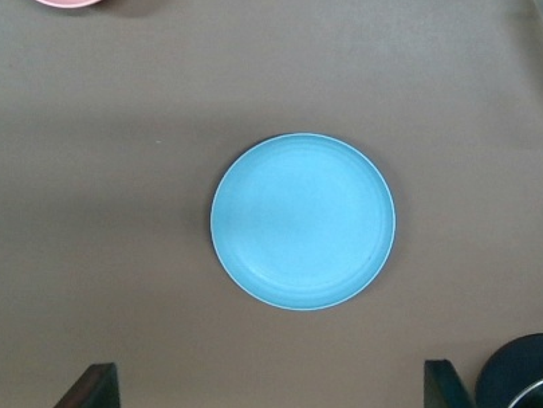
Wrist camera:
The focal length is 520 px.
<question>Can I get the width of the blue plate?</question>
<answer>around 8 in</answer>
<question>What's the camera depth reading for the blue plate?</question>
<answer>around 23 in</answer>
